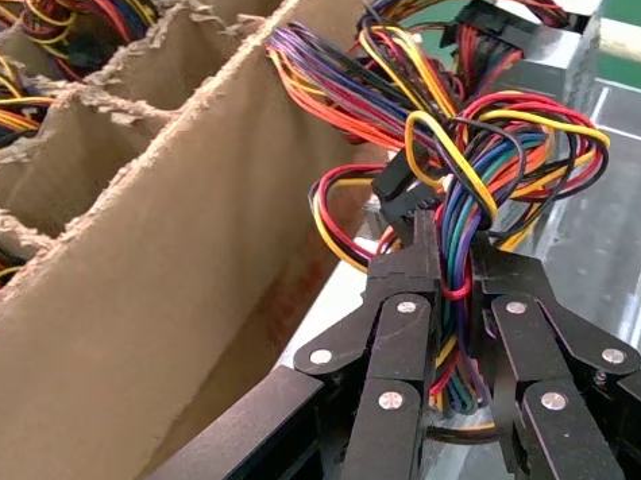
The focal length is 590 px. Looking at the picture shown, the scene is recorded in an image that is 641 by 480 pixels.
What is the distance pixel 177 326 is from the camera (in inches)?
13.33

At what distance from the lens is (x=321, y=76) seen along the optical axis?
0.284 meters

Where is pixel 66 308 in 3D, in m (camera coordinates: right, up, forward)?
(-0.109, -0.030, 0.277)

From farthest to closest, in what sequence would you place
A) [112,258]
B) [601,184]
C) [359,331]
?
[601,184] → [112,258] → [359,331]

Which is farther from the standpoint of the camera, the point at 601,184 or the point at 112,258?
the point at 601,184

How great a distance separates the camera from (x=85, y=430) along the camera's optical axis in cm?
30.7

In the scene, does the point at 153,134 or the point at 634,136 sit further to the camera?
the point at 634,136

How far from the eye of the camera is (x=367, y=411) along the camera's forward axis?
88 mm

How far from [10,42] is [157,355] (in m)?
0.226

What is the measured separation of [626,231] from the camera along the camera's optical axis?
1.357 feet

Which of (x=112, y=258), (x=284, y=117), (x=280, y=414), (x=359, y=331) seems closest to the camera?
(x=280, y=414)

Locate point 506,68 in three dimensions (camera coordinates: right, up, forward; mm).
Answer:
(108, 100, 328)

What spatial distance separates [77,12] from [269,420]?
14.81 inches

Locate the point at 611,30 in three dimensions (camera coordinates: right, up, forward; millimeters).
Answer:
(251, 182, 473)

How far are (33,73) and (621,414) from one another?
1.378 ft

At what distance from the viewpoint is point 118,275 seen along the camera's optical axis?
0.966 feet

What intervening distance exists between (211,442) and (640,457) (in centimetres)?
6.6

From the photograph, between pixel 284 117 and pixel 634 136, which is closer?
pixel 284 117

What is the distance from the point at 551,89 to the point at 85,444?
1.022 ft

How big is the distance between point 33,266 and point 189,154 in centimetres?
8.7

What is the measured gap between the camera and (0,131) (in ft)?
1.124

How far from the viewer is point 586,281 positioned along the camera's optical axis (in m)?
0.398

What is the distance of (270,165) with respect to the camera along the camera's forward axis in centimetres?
35.8
